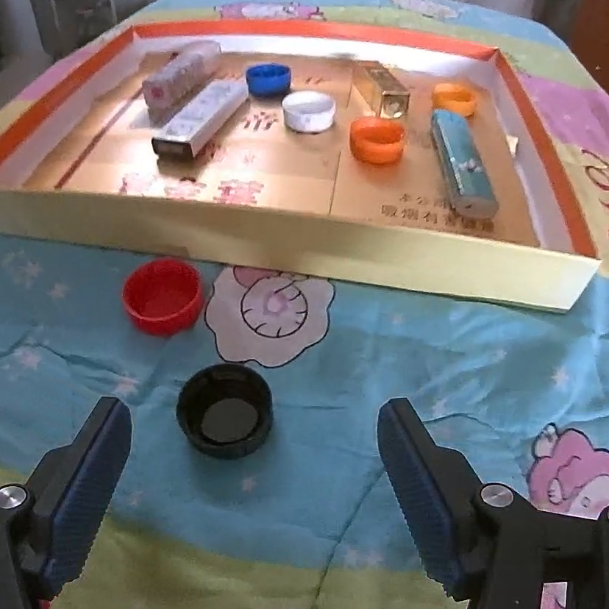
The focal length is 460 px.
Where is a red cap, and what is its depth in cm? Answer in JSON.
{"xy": [164, 294], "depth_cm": 17.7}
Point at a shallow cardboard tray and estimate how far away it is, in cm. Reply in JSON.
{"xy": [267, 239], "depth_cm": 17.1}
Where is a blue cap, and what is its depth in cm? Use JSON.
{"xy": [268, 79], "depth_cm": 27.1}
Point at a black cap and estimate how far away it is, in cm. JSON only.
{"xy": [224, 419], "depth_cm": 14.1}
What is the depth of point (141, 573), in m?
0.112
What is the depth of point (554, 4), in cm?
106.2
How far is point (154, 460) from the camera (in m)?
0.136
